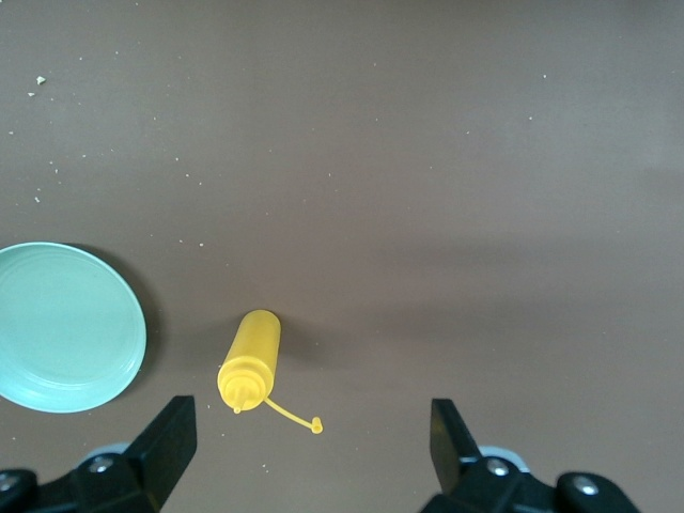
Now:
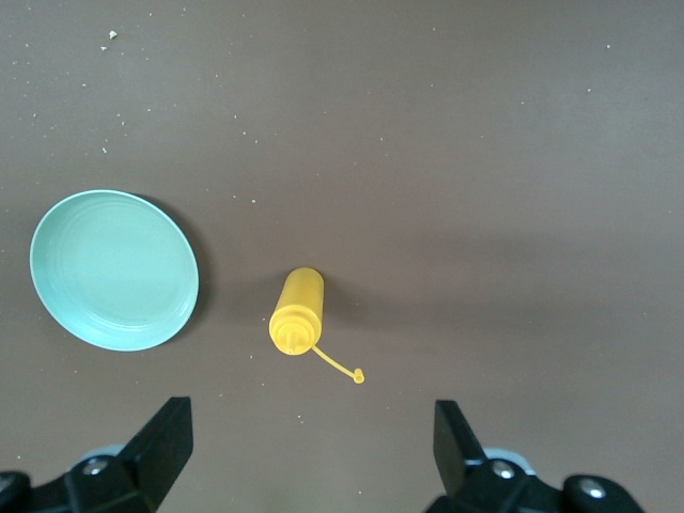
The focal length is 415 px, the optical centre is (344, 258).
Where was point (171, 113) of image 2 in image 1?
[108, 159]
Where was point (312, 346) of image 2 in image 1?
[264, 399]
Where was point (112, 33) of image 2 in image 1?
[40, 79]
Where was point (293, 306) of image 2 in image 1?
[242, 357]
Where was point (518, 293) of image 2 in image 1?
[479, 321]
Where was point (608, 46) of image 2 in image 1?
[544, 76]
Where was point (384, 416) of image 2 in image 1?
[353, 458]
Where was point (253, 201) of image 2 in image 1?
[201, 244]
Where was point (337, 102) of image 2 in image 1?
[281, 139]
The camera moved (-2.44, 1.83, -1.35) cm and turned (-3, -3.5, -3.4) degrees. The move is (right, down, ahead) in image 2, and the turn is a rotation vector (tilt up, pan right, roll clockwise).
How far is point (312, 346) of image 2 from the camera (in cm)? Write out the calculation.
In image 1: (264, 399)
Lens distortion: small
With the camera's turn undone = (264, 399) rotated by (3, 3.5, 3.4) degrees = (284, 370)
Shift in x = 284 - 312 = -28 px
Pixels from centre = 284 - 344 = -60 px
Depth = (focal length × move right - pixels from centre × move ahead) / shift = (415 × (-2.44) - (-60) × (-1.35)) / (-28) = (-1012.6 - 81) / (-28) = -1093.6 / (-28) = 39.1 cm
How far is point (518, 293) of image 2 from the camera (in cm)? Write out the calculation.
In image 1: (479, 321)
Lens distortion: small
With the camera's turn undone = (479, 321) rotated by (3, 3.5, 3.4) degrees = (503, 309)
Shift in y = 309 - 293 = 16 px
Pixels from centre = 309 - 258 = 51 px
Depth = (focal length × move down - pixels from centre × move ahead) / shift = (415 × 1.83 - 51 × (-1.35)) / 16 = (759.45 - (-68.85)) / 16 = 828.3 / 16 = 51.8 cm
